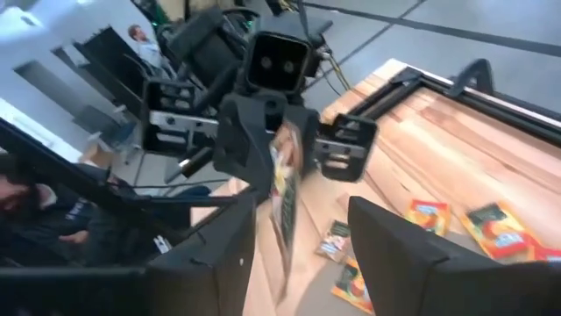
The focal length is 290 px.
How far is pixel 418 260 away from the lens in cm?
6.4

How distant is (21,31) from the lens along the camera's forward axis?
12.401ft

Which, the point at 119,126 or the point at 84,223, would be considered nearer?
the point at 84,223

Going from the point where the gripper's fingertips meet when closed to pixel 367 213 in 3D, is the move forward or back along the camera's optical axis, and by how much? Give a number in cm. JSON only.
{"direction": "back", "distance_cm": 2.0}

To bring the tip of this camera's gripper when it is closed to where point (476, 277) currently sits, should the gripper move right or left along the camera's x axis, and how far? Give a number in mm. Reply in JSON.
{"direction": "right", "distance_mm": 24}

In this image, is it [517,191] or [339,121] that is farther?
[517,191]

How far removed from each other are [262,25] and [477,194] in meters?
0.431

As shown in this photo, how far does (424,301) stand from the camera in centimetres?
6.2

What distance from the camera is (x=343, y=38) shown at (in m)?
3.135

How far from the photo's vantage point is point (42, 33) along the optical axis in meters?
3.873

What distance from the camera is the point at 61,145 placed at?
4.125 metres

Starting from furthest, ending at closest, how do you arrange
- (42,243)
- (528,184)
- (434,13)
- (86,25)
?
1. (86,25)
2. (434,13)
3. (42,243)
4. (528,184)

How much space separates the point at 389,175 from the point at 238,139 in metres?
0.438

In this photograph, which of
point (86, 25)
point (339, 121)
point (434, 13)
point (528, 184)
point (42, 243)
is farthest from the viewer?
point (86, 25)

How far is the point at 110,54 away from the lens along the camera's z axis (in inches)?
141.22

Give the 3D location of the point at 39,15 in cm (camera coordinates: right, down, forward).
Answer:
(-322.0, -194.3, 380.0)

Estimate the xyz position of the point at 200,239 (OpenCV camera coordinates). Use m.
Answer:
(-0.019, 0.019, 0.070)

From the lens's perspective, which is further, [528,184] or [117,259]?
[117,259]

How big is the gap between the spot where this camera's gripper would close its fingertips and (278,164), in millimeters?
48

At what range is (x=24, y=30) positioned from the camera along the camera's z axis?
379.2 centimetres

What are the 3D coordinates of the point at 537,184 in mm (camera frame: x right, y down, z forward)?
(376, 36, 407)

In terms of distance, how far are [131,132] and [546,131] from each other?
4737 millimetres

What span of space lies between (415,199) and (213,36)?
0.426 m

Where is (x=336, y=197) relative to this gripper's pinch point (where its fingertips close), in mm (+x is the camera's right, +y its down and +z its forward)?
(113, 61, 497)

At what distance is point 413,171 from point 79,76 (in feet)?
16.358

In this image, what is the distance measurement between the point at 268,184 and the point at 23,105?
5214mm

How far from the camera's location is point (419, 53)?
2.208 meters
